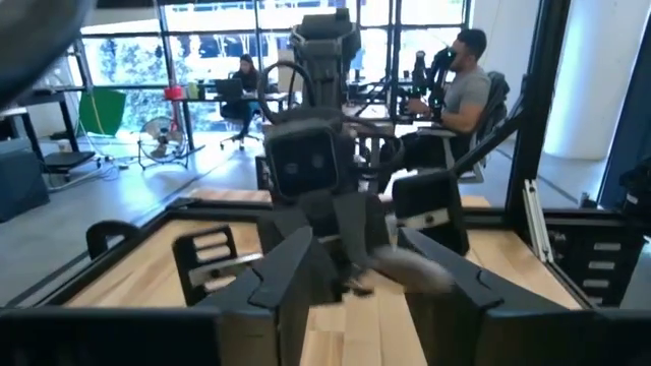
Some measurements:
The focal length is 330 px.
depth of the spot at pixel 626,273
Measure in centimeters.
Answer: 63.8 centimeters
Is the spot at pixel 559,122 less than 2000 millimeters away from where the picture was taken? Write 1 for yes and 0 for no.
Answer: 0
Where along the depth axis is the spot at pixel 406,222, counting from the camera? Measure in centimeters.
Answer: 21.9 centimeters
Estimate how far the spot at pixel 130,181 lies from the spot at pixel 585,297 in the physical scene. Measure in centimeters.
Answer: 397.3 centimeters
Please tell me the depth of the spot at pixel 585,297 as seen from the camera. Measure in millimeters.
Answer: 459 millimeters
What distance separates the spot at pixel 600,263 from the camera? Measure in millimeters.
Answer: 638 millimeters
